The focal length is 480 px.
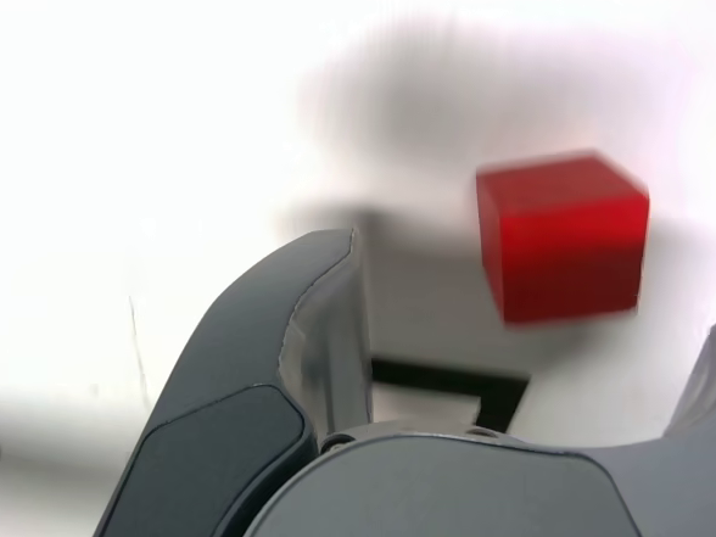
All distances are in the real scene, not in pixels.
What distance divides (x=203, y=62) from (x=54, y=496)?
261 mm

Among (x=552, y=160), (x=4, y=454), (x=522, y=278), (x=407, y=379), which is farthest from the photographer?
(x=4, y=454)

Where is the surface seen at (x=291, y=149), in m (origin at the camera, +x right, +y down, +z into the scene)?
(-0.023, -0.041, 0.164)

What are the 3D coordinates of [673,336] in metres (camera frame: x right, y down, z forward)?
(0.133, 0.029, 0.198)

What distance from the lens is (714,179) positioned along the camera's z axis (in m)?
0.16

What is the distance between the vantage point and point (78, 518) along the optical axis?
27.8 cm

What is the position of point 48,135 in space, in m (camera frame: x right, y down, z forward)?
(-0.108, -0.046, 0.165)

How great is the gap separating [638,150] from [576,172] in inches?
1.16

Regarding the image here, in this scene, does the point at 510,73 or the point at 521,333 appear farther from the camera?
the point at 521,333

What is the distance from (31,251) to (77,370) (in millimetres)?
63

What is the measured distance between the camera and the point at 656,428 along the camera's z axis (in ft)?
0.73

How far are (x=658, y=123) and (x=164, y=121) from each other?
0.16m

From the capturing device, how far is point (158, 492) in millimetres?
62

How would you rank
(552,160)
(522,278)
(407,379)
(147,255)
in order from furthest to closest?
(407,379) > (147,255) > (552,160) > (522,278)

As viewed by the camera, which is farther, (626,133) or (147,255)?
(147,255)

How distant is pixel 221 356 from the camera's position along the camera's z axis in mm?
82

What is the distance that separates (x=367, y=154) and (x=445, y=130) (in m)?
0.03

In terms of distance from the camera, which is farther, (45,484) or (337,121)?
(45,484)

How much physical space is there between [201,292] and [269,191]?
5.5 cm

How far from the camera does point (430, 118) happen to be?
158mm

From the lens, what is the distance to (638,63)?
0.15 meters

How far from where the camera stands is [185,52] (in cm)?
15.0

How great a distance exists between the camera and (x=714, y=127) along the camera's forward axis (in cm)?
15.6
